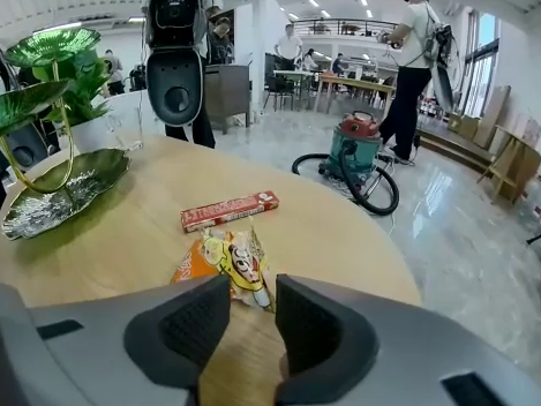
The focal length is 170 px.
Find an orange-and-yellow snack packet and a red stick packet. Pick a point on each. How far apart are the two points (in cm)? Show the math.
Orange-and-yellow snack packet: pixel (227, 261), depth ≈ 13.6 cm
Red stick packet: pixel (230, 210), depth ≈ 20.0 cm
Difference across the image ≈ 3.6 cm
Depth difference = 20.0 - 13.6 = 6.4 cm
Straight-line distance = sqrt(difference across the image^2 + depth difference^2) = sqrt(3.6^2 + 6.4^2) = 7.3 cm
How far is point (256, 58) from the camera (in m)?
3.757
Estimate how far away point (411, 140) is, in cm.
141.6
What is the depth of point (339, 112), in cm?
320.9
